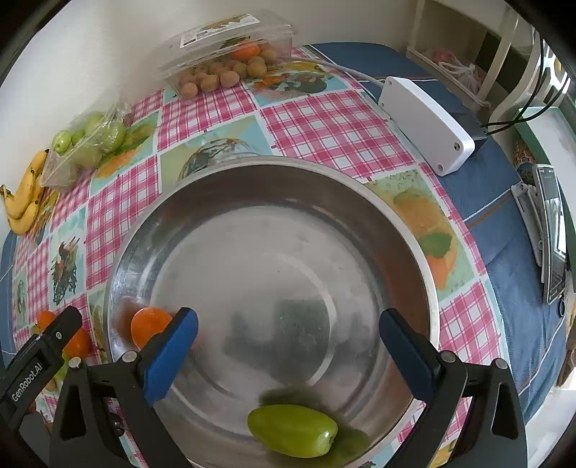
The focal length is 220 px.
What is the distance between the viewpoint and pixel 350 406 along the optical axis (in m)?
0.116

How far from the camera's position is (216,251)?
0.160m

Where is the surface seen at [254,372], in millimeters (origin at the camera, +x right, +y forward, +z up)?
(-22, 133, -86)

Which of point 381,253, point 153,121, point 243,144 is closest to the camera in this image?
point 381,253

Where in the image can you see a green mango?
(292, 430)

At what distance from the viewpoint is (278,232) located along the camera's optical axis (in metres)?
0.160

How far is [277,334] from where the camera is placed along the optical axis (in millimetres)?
140

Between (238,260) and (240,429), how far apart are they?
0.129m

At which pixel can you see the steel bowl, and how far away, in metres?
(406, 230), 0.121 metres

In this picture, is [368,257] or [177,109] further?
[177,109]

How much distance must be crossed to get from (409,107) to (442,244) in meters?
0.136

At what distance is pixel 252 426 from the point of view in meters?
0.101

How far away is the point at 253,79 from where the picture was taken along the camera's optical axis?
23.3 centimetres

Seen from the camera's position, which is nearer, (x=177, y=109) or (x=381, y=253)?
(x=381, y=253)

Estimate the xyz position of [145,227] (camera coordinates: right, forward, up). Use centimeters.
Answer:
(-10.6, 14.1, 1.5)

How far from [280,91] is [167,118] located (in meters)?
0.152

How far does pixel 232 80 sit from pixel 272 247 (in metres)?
0.236

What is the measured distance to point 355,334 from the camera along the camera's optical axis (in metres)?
0.134

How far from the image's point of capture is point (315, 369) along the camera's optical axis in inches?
5.13
